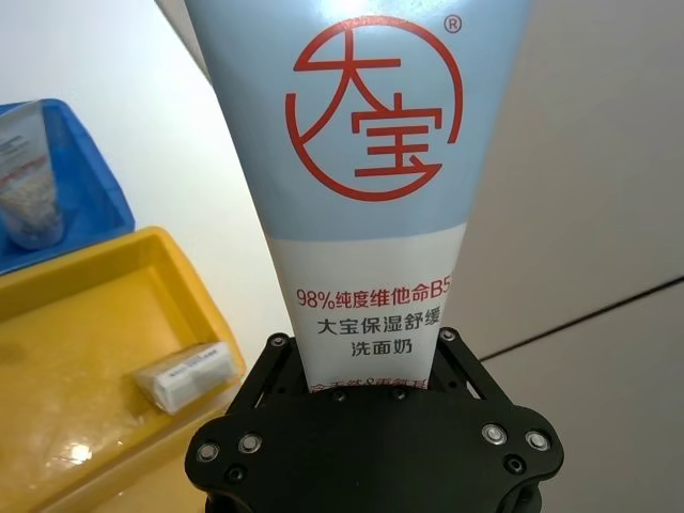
In terms of distance from the camera, does the point at (x=500, y=198) exceed the point at (x=354, y=493)? Return a boolean.
true
In terms of distance from the camera, does the point at (x=0, y=191) exceed the point at (x=340, y=430)? Return a boolean.
true
In terms of distance from the camera, does the point at (x=260, y=289) exceed the point at (x=565, y=127)? Return a boolean.
true
Estimate the distance that separates the point at (x=354, y=493) and the point at (x=340, y=430). Roughly is fine.
2 cm
I need the actual distance from the point at (x=565, y=127) to the point at (x=0, y=191), not the on-screen one. Roughly is fine.
42 cm
At what distance from the camera does the point at (x=233, y=302) appear? Roughly is fine.
48 cm
